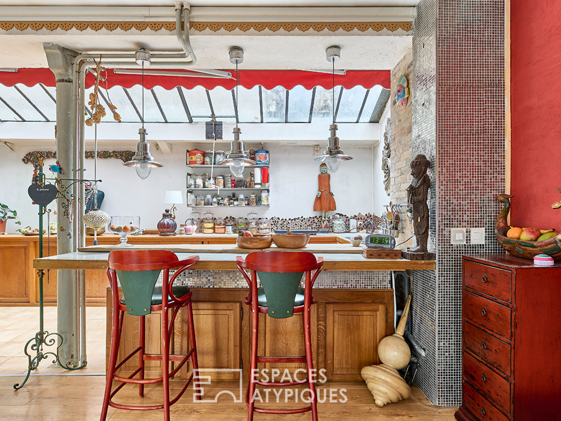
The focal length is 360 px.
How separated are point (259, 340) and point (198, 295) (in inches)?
23.9

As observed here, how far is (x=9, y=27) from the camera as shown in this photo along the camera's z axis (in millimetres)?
3004

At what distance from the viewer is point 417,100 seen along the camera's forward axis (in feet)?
9.86

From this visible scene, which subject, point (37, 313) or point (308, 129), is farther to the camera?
point (308, 129)

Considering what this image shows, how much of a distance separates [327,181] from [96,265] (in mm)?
4976

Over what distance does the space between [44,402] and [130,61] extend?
296cm

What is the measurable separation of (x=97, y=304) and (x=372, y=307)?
4.37 metres

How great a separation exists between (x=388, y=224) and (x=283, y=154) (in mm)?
3555

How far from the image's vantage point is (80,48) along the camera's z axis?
3.29 meters

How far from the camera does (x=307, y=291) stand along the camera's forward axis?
7.01ft

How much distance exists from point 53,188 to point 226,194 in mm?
3926

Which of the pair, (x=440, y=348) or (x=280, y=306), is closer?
(x=280, y=306)

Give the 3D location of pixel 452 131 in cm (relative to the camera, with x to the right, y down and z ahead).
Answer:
(125, -58, 263)

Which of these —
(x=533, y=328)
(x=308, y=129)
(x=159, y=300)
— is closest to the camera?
(x=533, y=328)

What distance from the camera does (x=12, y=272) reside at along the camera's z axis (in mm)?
5260

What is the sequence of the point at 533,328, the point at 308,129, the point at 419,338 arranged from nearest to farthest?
the point at 533,328 → the point at 419,338 → the point at 308,129

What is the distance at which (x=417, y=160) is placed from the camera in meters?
2.69

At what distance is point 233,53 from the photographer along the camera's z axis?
3362 mm

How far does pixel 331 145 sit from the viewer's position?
3.38 m

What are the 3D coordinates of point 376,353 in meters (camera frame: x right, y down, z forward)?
(0.76, 1.13, 2.85)

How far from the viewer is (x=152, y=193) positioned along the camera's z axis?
6895mm

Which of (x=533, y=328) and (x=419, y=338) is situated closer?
(x=533, y=328)

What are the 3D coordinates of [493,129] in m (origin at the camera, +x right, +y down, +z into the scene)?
(1.54, -0.59, 2.64)
